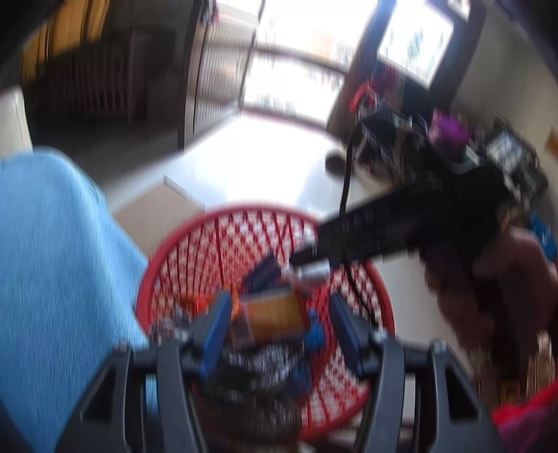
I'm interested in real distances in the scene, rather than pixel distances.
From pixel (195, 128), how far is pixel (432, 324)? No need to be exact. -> 1.84m.
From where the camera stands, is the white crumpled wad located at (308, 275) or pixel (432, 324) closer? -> The white crumpled wad located at (308, 275).
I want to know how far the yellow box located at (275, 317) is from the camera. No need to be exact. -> 0.19m.
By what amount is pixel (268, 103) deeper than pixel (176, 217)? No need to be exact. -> 1.66m.
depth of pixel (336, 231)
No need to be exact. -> 0.12m.
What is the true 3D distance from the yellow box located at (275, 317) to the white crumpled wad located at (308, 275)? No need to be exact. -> 0.05m.
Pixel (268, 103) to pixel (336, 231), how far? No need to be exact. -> 2.41m.
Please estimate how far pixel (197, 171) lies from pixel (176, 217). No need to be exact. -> 0.89m.
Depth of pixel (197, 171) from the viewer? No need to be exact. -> 1.12m.
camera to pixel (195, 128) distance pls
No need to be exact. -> 1.20m.
